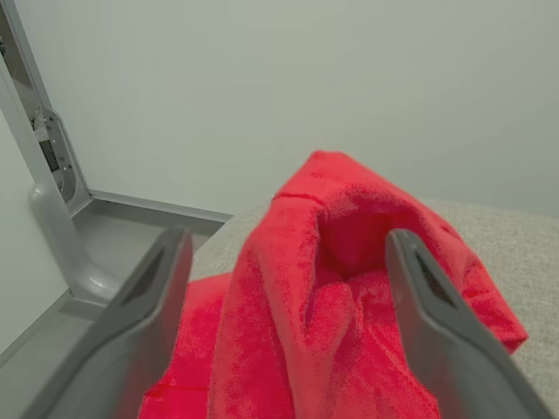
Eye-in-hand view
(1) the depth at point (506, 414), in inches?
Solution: 2.5 in.
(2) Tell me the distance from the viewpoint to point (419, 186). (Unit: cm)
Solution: 62.2 cm.
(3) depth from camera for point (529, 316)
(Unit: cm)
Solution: 24.5 cm.
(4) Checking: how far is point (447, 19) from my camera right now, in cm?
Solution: 50.2 cm.
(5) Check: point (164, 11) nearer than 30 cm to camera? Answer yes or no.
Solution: No.
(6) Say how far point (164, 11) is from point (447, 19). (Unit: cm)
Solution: 34.8 cm.
